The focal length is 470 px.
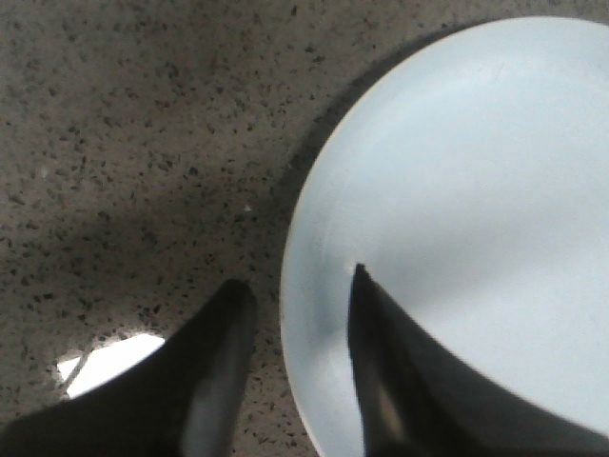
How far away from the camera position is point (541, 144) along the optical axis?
173 millimetres

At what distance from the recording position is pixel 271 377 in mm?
161

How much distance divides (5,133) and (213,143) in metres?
0.063

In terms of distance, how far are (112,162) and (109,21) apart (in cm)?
4.5

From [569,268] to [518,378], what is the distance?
4.5 cm

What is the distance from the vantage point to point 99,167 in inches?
5.94

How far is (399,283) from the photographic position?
16.5cm

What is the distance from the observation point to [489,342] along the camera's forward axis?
17.2 centimetres

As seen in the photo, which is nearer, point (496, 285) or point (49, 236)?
point (49, 236)

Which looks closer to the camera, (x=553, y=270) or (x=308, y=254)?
(x=308, y=254)

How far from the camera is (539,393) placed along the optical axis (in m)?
0.175

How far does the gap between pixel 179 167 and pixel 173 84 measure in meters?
0.027

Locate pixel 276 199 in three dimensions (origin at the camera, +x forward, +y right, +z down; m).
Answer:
(0.160, -0.010, -0.003)

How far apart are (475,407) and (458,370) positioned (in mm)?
12

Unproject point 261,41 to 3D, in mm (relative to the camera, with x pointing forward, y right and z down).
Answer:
(158, -15, -56)

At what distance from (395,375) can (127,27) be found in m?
0.133

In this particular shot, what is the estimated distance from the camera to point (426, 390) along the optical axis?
0.074m

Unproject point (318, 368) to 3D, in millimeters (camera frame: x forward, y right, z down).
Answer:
(149, 4, 51)

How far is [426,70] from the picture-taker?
5.92 inches

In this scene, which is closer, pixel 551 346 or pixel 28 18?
pixel 28 18

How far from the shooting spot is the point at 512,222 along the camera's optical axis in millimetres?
172
